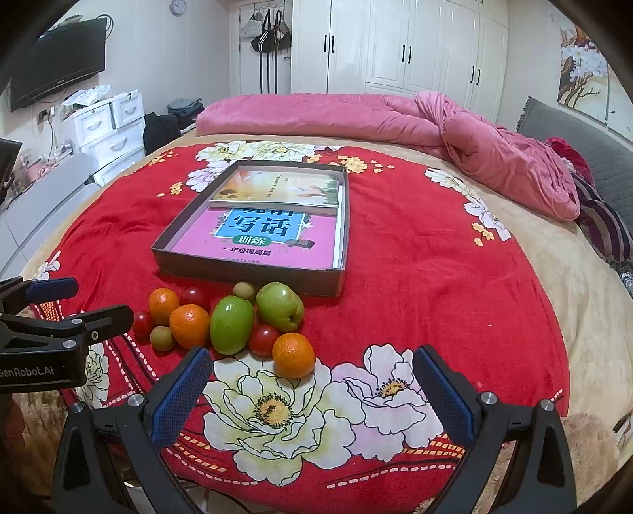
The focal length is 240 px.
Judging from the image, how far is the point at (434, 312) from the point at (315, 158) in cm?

43.2 centimetres

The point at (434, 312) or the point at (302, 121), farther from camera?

the point at (302, 121)

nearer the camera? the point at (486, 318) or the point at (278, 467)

the point at (278, 467)

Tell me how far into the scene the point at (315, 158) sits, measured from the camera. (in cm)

50.8 centimetres

